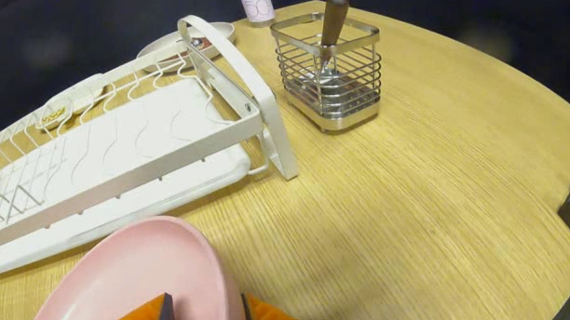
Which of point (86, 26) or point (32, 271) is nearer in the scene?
point (32, 271)

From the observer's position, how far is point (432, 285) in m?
0.18

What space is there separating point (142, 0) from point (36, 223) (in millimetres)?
629

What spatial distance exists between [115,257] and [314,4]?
799mm

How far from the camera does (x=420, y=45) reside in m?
0.44

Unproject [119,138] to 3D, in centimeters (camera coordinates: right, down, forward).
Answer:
(-20.7, -3.5, 34.6)

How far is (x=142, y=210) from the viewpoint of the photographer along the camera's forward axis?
0.23 metres

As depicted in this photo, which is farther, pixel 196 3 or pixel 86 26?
pixel 196 3

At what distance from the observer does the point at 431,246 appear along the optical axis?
0.20m

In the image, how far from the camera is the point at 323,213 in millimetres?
239

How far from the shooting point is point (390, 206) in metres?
0.24

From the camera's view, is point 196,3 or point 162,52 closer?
point 162,52

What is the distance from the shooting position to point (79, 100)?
0.45 meters

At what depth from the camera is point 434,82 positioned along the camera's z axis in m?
0.36

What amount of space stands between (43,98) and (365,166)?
29.18 inches

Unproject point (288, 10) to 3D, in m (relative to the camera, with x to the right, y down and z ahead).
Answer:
(0.033, -0.427, 0.684)

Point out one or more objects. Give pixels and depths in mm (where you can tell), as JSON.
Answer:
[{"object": "wooden table", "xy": [416, 219], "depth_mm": 223}, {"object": "metal wire basket", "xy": [329, 73]}, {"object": "spoon", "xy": [332, 37]}, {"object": "white wire dish rack", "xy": [101, 164]}, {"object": "pink plate", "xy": [139, 283]}]

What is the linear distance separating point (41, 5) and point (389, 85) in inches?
27.82
